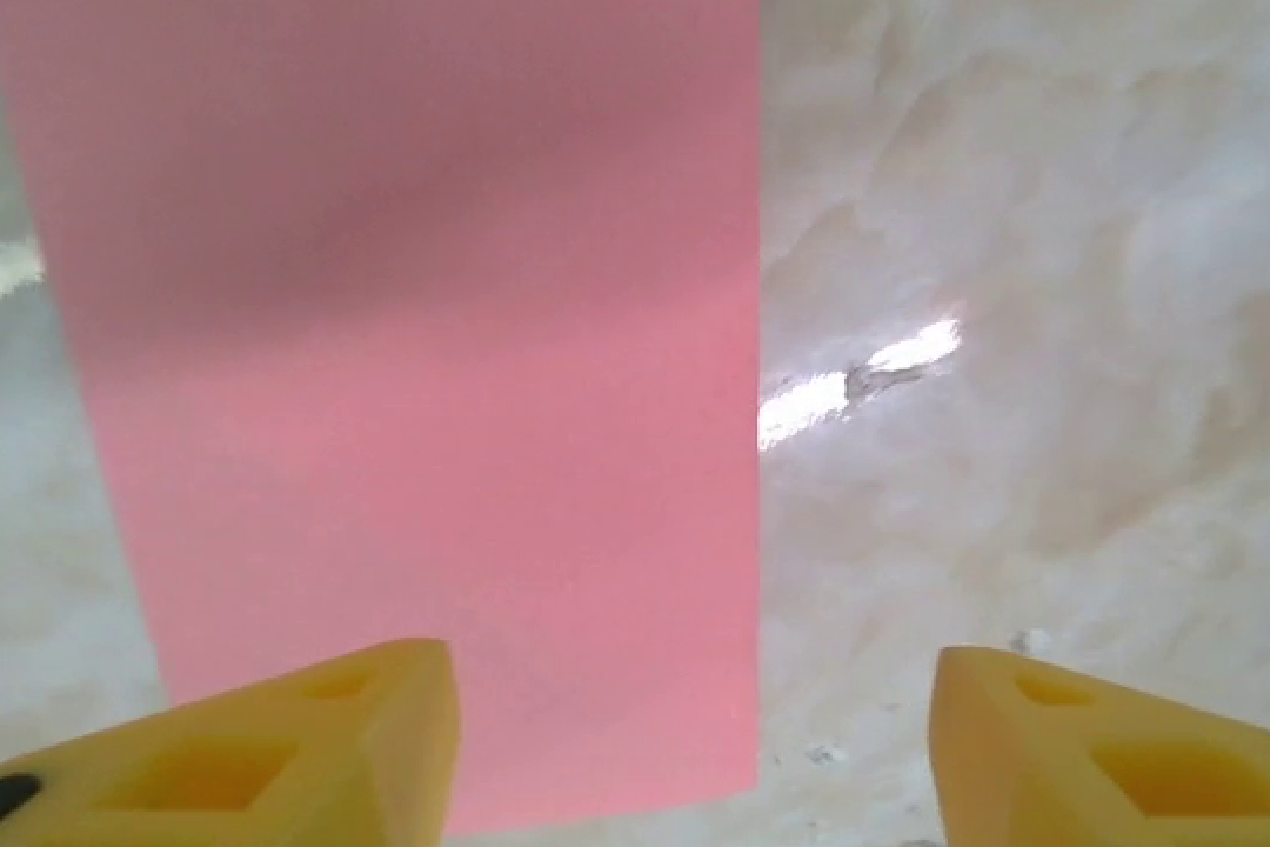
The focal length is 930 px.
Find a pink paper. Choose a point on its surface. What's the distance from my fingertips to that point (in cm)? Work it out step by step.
Where the fingertips would meet: pixel (695, 687), depth ≈ 9.4 cm
Pink paper: pixel (377, 59), depth ≈ 12.2 cm
Forward = object depth - fingertip depth = 12.2 - 9.4 = 2.8 cm
Right of the fingertips ≈ -4.2 cm
Down from the fingertips ≈ -7.3 cm
Distance = √(forward² + right² + down²) = √(2.8² + (-4.2)² + (-7.3)²) = 8.9 cm
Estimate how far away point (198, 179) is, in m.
0.122
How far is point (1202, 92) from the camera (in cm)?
15.4
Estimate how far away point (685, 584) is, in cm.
16.1
